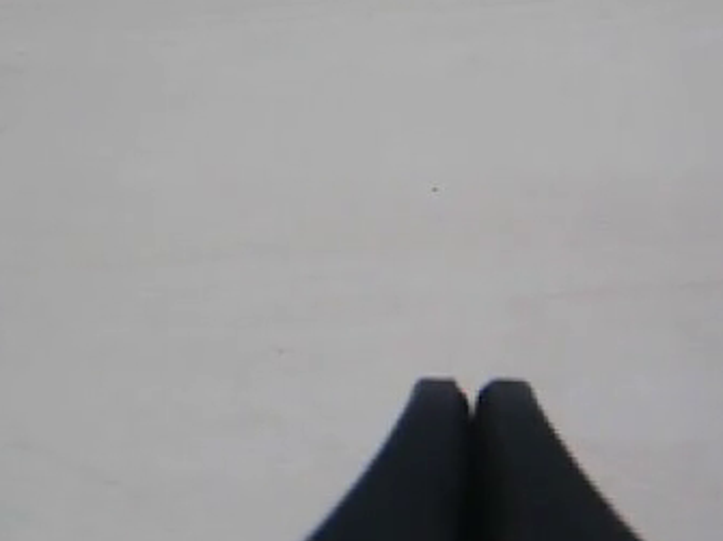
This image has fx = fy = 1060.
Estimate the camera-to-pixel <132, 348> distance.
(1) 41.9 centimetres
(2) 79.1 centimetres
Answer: (1)
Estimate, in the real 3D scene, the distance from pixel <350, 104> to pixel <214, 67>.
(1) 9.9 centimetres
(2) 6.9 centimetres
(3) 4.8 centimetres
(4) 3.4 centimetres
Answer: (2)
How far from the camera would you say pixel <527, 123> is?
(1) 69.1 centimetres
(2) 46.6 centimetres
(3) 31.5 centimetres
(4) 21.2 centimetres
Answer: (2)
